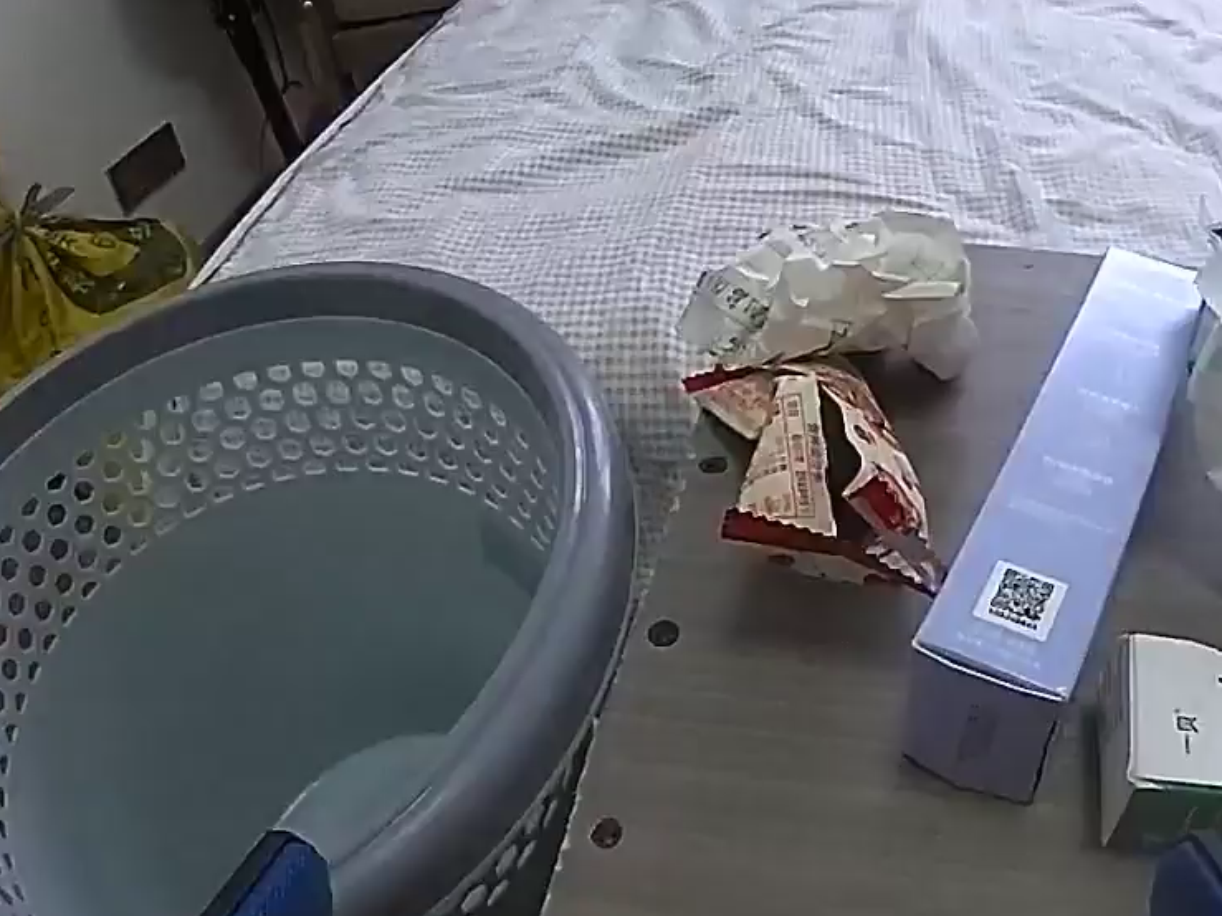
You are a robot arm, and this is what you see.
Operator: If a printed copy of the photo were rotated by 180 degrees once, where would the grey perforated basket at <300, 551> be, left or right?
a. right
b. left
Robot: a
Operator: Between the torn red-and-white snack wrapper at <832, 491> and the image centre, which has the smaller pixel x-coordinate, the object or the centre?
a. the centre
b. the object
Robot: a
